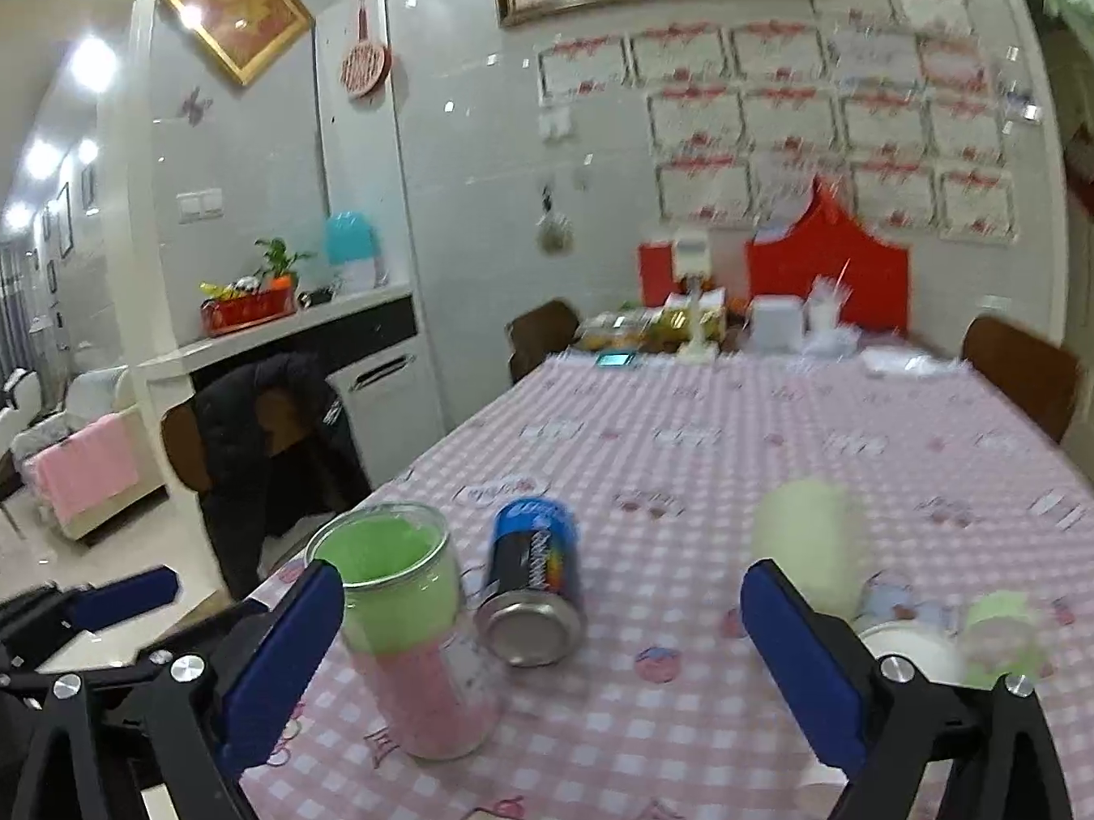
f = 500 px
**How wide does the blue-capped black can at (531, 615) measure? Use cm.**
Roughly 5.6 centimetres.

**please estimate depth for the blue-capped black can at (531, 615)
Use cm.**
The camera is 26.7 centimetres from the blue-capped black can at (531, 615).

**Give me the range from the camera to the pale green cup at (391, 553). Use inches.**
About 8.8 inches.

